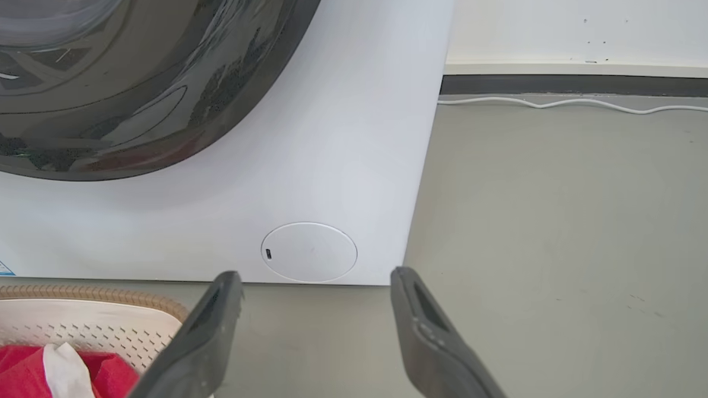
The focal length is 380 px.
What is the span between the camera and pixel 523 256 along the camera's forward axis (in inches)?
20.16

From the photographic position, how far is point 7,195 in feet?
1.097

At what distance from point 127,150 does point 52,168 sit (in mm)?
75

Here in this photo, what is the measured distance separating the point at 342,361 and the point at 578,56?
2.401 ft

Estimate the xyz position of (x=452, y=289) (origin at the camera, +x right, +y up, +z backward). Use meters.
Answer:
(0.122, -0.115, -0.474)

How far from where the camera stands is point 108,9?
20.9 centimetres

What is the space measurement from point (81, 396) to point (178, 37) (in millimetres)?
319

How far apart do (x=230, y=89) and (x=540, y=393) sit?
0.414m

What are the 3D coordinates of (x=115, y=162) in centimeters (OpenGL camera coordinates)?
(-18.1, 2.8, -26.2)

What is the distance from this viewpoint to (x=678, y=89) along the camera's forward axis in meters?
0.786

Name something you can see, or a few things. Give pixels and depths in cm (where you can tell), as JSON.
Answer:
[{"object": "white cable", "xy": [646, 112]}, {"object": "white front-loading washer", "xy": [280, 171], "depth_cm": 32.0}, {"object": "basket", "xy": [52, 307], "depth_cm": 30.8}]

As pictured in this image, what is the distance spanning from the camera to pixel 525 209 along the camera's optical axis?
0.571 meters

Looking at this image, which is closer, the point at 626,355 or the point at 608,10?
the point at 626,355

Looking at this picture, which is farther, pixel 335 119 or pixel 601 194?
pixel 601 194

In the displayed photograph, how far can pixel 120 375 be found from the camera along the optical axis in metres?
0.317

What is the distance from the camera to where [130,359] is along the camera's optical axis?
1.100ft

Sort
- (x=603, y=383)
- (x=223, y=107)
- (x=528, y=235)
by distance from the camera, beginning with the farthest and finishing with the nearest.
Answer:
(x=528, y=235) → (x=603, y=383) → (x=223, y=107)

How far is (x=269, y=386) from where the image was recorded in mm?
383
